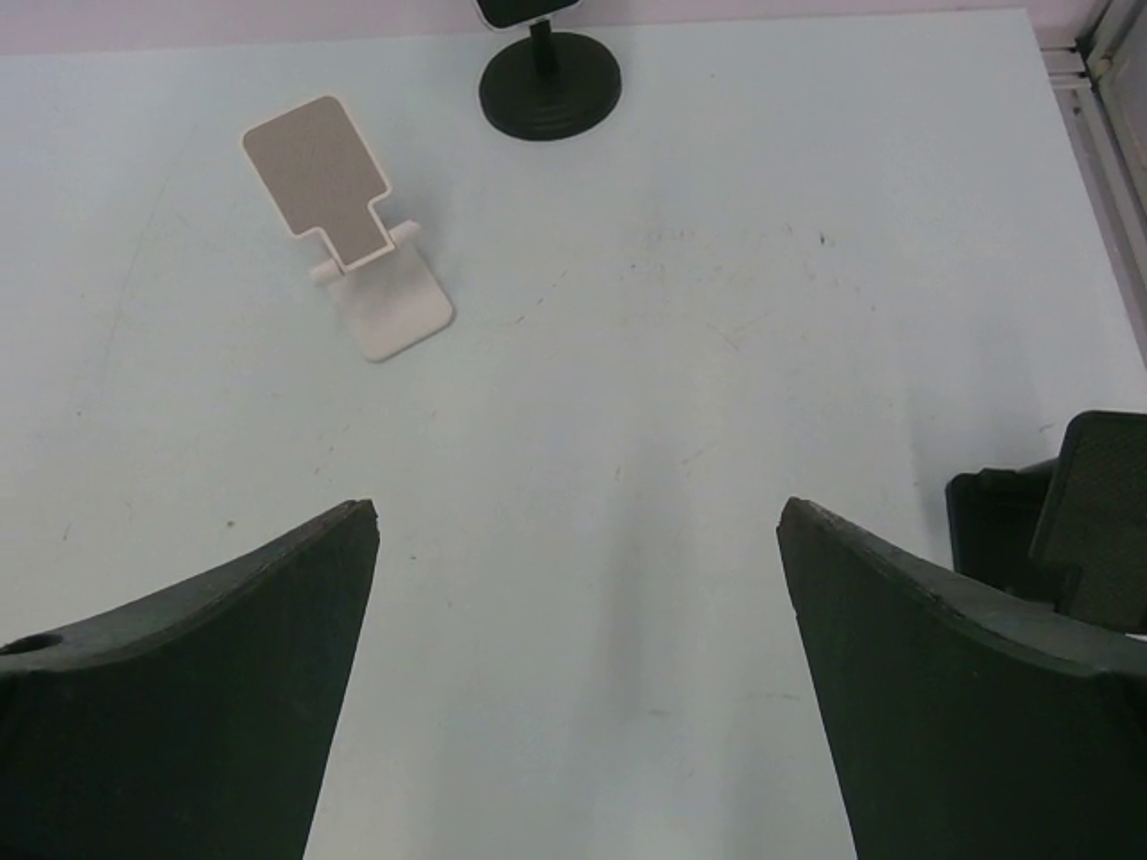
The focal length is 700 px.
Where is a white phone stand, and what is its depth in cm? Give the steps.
Location: (309, 153)
Edge pixels: (291, 112), (412, 344)
Size in pixels = sqrt((412 - 291)^2 + (344 - 112)^2) = 262 px
True size ≈ 14.8 cm
Depth = focal length * true size / size in pixels = 700 * 14.8 / 262 = 39.5 cm
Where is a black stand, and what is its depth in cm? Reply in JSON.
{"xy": [551, 85], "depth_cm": 53.4}
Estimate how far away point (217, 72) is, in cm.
60.8
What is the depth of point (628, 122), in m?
0.525
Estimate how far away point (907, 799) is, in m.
0.092
